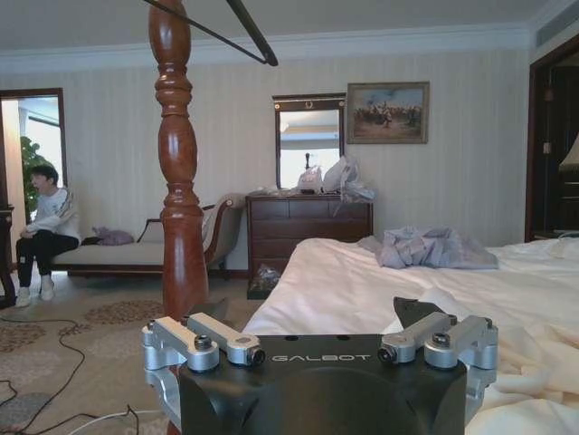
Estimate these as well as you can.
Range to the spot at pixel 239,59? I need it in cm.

Roughly 373.1 centimeters.

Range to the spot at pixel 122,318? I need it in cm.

Roughly 257.2 centimeters.

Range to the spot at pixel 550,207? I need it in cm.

Roughly 337.5 centimeters.

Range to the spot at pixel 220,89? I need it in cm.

Roughly 377.9 centimeters.

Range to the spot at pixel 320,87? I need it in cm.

Roughly 368.4 centimeters.

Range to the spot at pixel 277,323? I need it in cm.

Roughly 65.6 centimeters.

